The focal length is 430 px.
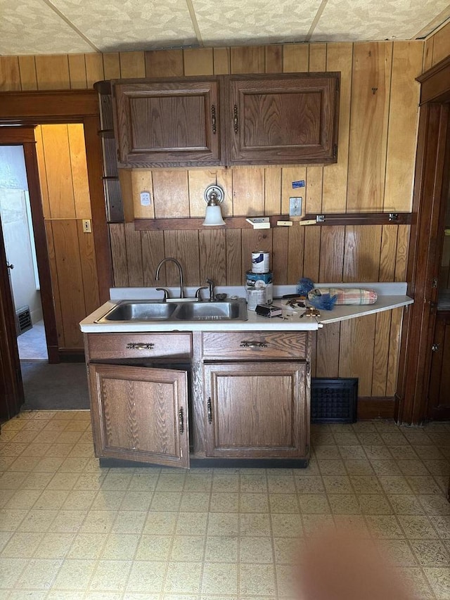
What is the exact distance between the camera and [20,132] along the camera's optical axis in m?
3.62

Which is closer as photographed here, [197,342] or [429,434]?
[197,342]

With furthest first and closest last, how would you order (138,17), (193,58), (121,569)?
(193,58), (138,17), (121,569)

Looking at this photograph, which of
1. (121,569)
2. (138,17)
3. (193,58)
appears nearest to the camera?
(121,569)

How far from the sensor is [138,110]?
7.30ft

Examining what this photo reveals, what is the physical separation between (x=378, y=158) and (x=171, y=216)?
1.28m

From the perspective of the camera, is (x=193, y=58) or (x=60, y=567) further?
(x=193, y=58)

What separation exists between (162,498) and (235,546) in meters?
0.47

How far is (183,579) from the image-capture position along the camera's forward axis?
1.66 metres

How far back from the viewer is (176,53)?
241 centimetres

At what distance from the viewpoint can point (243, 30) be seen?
2184 mm

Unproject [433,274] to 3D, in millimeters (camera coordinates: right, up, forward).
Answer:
(1240, 150, 2547)

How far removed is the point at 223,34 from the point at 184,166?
0.70 m

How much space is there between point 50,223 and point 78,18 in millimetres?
2092

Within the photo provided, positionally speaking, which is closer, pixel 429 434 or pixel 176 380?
pixel 176 380

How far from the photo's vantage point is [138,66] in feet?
8.00

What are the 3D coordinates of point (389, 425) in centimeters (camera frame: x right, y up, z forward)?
(106, -81, 276)

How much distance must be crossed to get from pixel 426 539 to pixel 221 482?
3.18 ft

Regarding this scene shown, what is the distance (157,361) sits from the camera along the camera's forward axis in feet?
7.29

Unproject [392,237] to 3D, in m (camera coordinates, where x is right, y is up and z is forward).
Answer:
(1.02, 0.38, 2.61)

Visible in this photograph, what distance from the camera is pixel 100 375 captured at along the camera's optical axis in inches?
86.4

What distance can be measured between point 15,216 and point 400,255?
428 centimetres

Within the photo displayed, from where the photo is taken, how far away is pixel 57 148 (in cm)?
368
